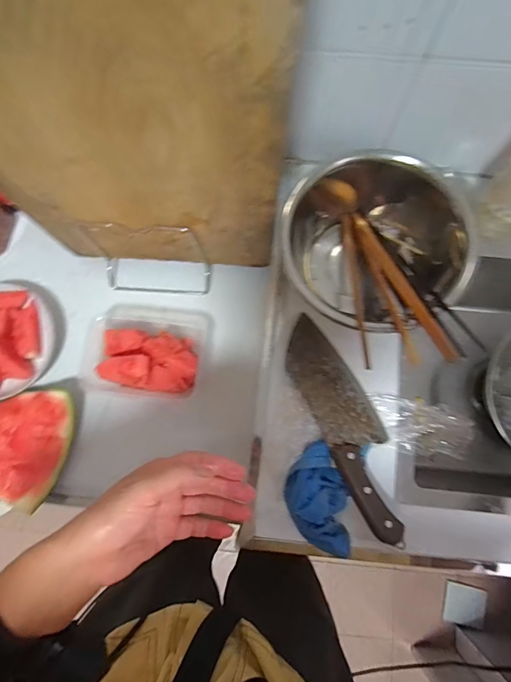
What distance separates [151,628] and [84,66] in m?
0.53

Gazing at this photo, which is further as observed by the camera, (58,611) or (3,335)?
(3,335)

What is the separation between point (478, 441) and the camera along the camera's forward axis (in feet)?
2.45

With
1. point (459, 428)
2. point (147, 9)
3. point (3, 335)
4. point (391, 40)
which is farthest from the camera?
point (3, 335)

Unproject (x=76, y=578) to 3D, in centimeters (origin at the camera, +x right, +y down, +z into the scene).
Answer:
(-12.5, 16.5, 26.6)

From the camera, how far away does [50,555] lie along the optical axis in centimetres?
26.6

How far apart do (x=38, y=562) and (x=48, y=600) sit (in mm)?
26

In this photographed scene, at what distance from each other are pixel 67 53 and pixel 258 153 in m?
0.15

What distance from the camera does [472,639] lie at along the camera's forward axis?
1.16m

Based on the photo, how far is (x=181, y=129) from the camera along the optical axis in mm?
326

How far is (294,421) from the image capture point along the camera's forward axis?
45.0cm

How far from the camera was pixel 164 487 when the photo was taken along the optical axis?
289mm

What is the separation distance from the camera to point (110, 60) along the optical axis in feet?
0.86

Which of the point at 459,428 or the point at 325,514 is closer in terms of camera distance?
the point at 325,514

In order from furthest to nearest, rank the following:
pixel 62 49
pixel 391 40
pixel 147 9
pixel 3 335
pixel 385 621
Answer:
pixel 385 621, pixel 3 335, pixel 391 40, pixel 62 49, pixel 147 9

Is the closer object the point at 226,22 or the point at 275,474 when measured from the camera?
the point at 226,22

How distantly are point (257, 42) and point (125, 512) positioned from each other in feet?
1.07

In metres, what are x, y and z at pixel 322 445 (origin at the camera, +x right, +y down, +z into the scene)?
(0.079, 0.123, 0.451)

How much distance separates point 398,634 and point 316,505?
1.15 metres

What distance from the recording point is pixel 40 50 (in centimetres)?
25.7

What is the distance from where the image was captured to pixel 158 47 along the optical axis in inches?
9.90

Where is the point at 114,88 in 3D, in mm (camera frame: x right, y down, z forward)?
(-105, -189, 287)
